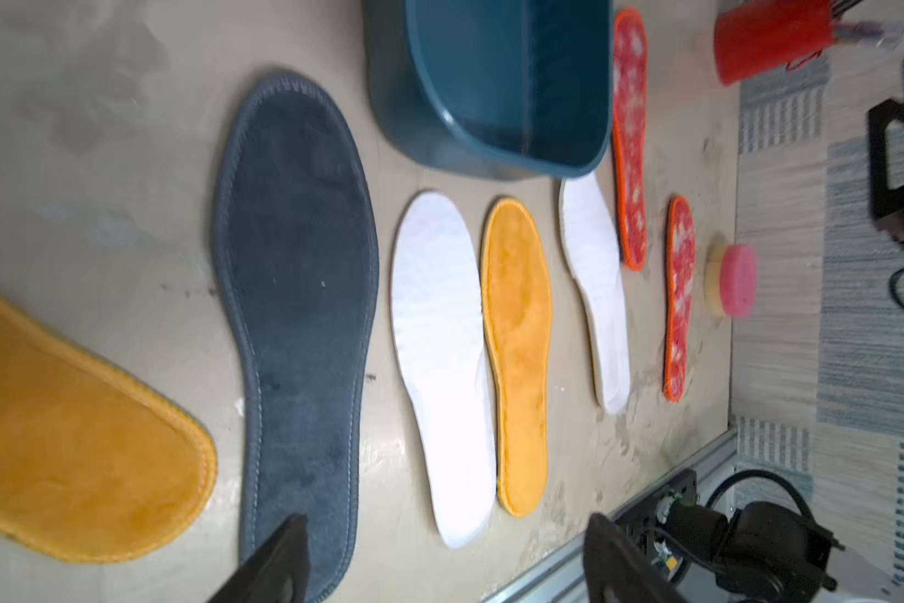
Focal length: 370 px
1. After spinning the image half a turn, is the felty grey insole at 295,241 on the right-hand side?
yes
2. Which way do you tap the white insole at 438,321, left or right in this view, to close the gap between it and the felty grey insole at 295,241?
left
